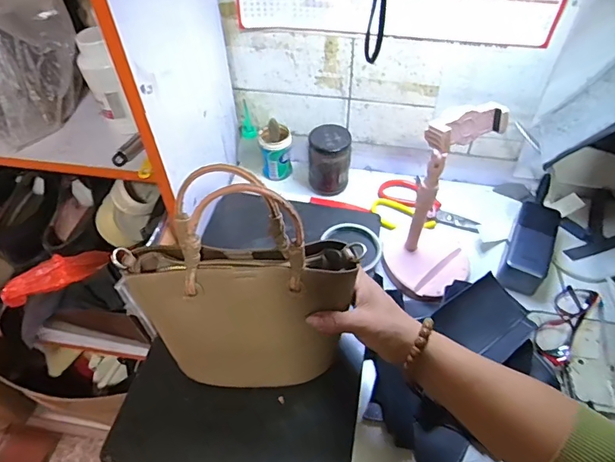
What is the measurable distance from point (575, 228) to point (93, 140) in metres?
0.692

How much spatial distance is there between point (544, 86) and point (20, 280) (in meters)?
0.727

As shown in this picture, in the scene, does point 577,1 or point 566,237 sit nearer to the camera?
point 577,1

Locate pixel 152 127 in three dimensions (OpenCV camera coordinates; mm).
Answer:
(-168, -113, 479)

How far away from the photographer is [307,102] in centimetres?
71.2

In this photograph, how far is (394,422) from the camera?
0.495 m

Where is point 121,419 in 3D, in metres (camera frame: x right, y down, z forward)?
(-0.202, 0.204, 0.479)

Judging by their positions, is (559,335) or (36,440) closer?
(559,335)

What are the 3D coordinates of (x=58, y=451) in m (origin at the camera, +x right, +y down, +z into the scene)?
(-0.693, 0.615, 1.231)

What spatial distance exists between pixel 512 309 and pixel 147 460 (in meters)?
0.455

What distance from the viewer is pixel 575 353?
1.755 ft

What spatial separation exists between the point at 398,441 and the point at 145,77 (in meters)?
0.471

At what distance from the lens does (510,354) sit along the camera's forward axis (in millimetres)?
530

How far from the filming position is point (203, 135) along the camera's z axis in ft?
2.021

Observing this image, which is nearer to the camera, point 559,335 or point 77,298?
point 559,335

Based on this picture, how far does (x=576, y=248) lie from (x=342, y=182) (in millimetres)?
354

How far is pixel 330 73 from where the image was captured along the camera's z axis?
66.9 centimetres

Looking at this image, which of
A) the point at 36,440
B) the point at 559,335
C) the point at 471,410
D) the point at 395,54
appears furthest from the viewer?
the point at 36,440

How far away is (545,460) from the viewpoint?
1.164ft

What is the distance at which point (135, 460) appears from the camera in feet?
1.527

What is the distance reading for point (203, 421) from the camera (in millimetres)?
477

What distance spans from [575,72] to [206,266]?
531 millimetres

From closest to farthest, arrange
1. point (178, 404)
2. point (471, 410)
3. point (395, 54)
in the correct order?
point (471, 410) → point (178, 404) → point (395, 54)
